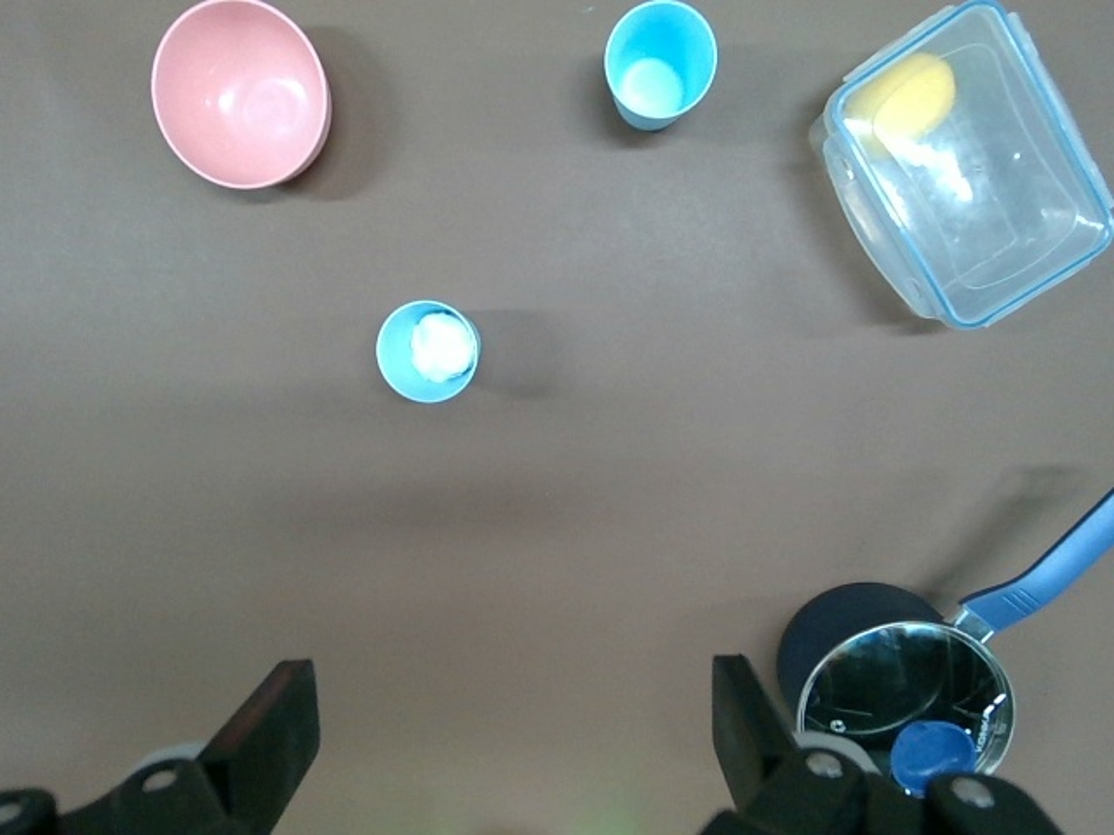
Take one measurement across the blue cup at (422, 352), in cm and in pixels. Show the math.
Actual size ≈ 8.6 cm
Opposite edges: (376, 352), (479, 352)
Apparent size = 479 − 376 = 103 px
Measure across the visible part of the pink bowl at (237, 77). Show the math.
Actual size ≈ 13.0 cm
Opposite edges: (152, 94), (328, 94)
Apparent size = 328 − 152 = 176 px
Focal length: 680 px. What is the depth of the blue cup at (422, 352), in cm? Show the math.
Distance = focal length × actual size / apparent size = 680 × 8.6 / 103 = 56.8 cm
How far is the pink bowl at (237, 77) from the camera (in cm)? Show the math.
Distance = focal length × actual size / apparent size = 680 × 13.0 / 176 = 50.2 cm
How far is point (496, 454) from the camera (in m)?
0.598
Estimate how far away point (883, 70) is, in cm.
46.2
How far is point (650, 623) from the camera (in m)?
0.622
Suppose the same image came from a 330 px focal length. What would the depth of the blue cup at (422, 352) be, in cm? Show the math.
Distance = focal length × actual size / apparent size = 330 × 8.6 / 103 = 27.6 cm
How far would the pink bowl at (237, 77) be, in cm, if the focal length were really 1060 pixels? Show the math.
Distance = focal length × actual size / apparent size = 1060 × 13.0 / 176 = 78.3 cm
